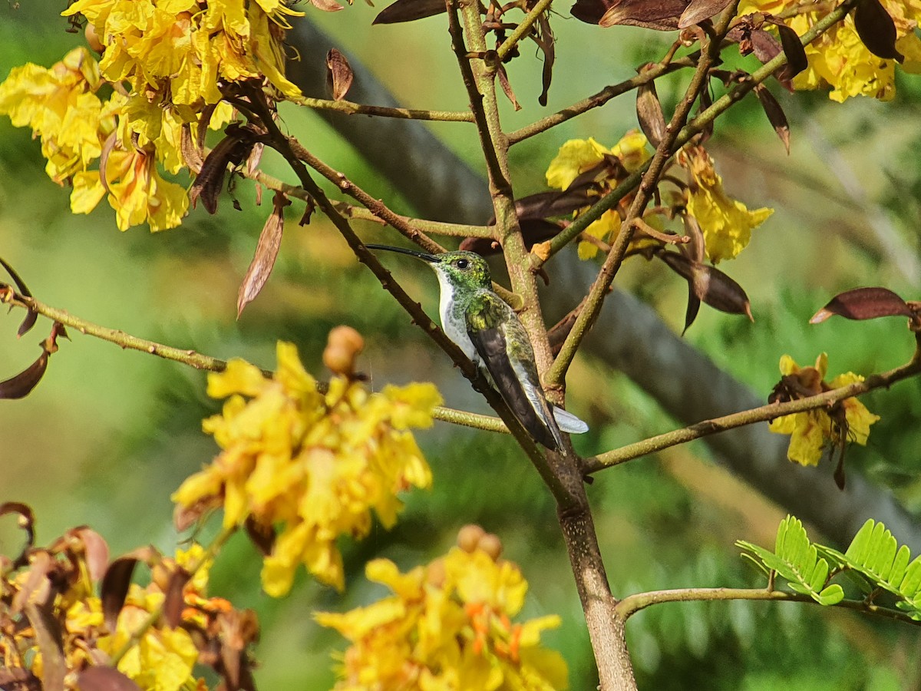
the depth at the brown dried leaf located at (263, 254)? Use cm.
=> 45.4
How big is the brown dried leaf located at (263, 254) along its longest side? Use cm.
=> 4.0
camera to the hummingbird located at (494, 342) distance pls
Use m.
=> 0.509
